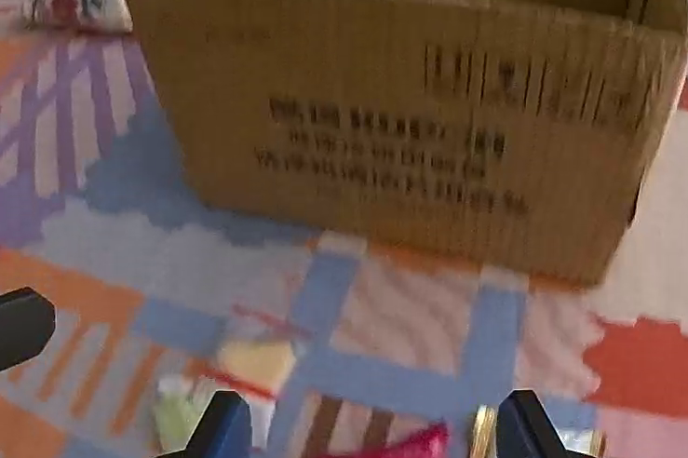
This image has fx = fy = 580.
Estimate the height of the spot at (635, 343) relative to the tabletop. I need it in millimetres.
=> 0
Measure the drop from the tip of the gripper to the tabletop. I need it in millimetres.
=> 110
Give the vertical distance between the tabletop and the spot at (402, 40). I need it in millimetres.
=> 128
